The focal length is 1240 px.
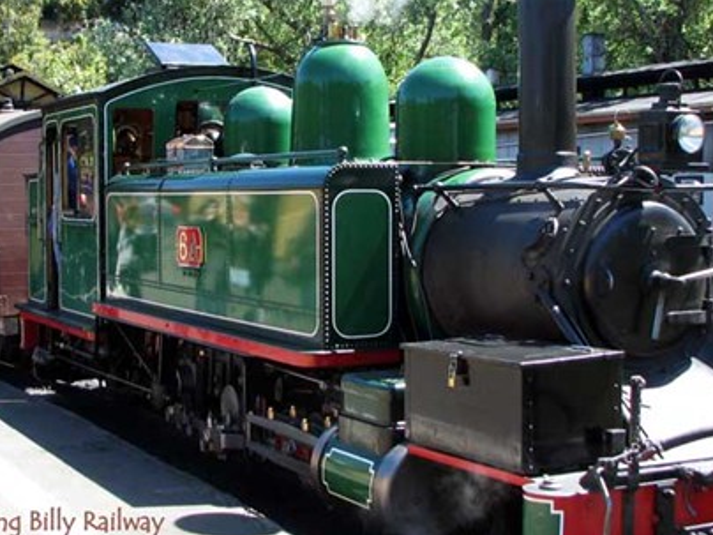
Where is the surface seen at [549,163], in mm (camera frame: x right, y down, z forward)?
(979, -528, 6255)

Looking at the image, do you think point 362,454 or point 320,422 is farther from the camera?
point 320,422

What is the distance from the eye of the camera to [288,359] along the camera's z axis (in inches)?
268

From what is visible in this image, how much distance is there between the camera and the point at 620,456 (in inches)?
195

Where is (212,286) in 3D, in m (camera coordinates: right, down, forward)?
(-0.93, 0.12, 8.04)

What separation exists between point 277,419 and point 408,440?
1989 millimetres

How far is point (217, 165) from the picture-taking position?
332 inches

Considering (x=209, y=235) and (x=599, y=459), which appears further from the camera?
(x=209, y=235)

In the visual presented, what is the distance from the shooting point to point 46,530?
6.82 m

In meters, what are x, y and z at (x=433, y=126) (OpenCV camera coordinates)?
(0.44, -0.81, 7.07)

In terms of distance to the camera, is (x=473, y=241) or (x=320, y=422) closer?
(x=473, y=241)

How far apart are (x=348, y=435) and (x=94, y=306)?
409cm

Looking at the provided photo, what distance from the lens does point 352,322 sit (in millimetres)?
6724

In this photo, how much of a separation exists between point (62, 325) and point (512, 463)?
640 centimetres

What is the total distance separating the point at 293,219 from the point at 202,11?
18916 mm

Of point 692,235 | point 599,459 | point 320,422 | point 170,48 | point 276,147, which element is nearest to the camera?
point 599,459

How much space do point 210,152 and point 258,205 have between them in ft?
5.52

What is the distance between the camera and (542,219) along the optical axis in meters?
5.78

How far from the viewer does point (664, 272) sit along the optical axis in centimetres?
575

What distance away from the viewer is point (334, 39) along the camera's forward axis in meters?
7.78

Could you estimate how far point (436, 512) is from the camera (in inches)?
236

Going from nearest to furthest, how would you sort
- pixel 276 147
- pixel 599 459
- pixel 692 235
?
pixel 599 459 → pixel 692 235 → pixel 276 147

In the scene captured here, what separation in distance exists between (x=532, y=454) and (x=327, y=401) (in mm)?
2175
